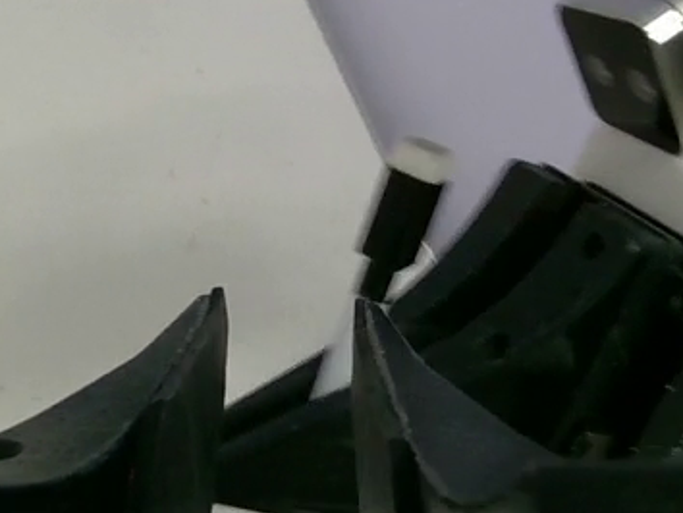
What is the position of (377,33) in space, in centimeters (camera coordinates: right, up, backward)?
(4.1, 25.9, -86.8)

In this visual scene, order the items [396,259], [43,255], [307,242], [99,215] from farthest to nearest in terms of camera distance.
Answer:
[307,242] > [99,215] > [43,255] > [396,259]

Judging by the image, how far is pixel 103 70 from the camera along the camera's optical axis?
584 mm

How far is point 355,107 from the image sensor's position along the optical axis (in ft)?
2.705

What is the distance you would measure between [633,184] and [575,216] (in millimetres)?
28

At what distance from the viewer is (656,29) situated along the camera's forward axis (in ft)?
0.586

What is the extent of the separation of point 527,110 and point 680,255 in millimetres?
627

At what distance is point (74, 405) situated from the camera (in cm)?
9.0

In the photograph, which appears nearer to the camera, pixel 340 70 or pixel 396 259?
pixel 396 259

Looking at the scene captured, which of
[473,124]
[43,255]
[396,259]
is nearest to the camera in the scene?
[396,259]

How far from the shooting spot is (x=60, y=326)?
47.7 cm

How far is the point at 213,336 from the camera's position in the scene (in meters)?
0.121

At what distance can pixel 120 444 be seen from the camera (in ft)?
0.250

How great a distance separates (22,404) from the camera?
0.441 metres

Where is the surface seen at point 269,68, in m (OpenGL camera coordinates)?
(-0.071, 0.186, -0.738)

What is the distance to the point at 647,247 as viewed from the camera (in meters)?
0.176

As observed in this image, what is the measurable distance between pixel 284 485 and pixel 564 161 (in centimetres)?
64.2

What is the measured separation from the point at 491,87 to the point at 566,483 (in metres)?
0.801

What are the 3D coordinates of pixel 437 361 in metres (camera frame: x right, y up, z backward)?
(0.024, -0.026, -0.189)

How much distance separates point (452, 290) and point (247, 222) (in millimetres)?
444

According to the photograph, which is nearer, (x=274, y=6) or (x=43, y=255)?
(x=43, y=255)

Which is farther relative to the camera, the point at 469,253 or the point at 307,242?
the point at 307,242

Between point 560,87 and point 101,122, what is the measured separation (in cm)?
44.9
